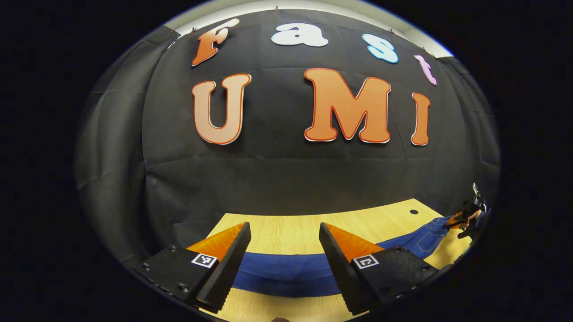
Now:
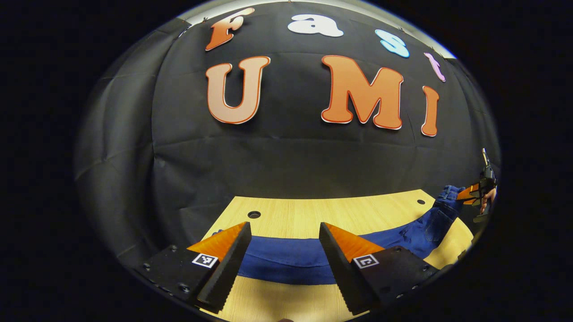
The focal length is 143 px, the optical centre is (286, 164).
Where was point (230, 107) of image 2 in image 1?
[215, 127]
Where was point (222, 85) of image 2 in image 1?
[207, 104]
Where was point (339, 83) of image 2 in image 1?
[322, 99]
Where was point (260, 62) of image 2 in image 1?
[242, 80]
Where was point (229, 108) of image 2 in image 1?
[214, 128]
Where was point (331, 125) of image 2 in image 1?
[315, 143]
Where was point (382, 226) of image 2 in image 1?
[372, 240]
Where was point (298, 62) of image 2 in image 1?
[280, 78]
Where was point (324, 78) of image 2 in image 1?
[307, 94]
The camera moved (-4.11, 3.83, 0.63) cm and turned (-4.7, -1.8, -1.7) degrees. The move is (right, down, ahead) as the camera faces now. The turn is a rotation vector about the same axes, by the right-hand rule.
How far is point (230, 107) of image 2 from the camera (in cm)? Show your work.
Same point in image 1: (215, 127)
Lens distortion: too large to triangulate
Estimated depth ~ 49.9 cm
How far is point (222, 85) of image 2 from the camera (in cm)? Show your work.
Same point in image 1: (207, 104)
Lens distortion: too large to triangulate
Estimated depth ~ 45.9 cm
